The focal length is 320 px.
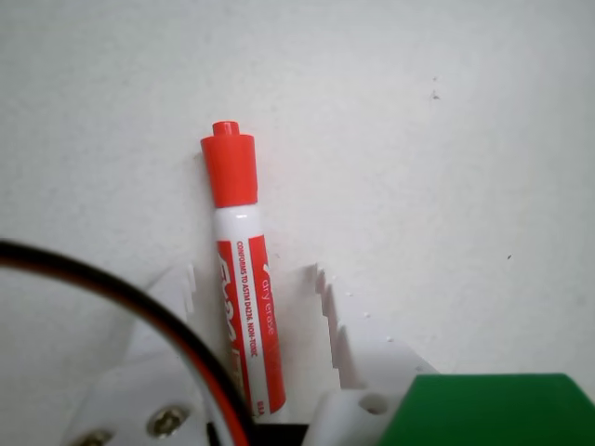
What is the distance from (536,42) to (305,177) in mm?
122

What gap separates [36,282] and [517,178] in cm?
20.4

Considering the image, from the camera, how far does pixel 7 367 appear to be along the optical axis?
123 millimetres

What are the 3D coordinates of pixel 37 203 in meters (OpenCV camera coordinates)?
(-0.097, -0.009, 0.120)

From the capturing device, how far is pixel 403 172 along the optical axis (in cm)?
13.9

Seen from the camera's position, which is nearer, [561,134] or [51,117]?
[51,117]

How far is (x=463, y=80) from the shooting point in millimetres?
139

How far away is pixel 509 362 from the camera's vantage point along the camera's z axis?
152 millimetres

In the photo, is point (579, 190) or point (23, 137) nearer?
point (23, 137)

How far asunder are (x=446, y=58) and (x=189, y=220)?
12.8cm

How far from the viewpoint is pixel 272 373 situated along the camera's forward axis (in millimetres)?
129

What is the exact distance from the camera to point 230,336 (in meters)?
0.13

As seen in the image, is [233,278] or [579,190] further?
[579,190]

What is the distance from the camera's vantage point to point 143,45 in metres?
0.12

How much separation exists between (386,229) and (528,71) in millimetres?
96

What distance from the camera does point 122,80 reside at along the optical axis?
0.395 ft

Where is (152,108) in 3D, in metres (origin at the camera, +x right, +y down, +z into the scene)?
(-0.054, -0.045, 0.122)

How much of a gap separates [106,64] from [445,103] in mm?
136

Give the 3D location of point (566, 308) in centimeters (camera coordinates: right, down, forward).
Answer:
(12.9, 3.9, 15.3)

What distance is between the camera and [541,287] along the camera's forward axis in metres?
0.15

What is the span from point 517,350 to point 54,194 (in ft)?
0.69
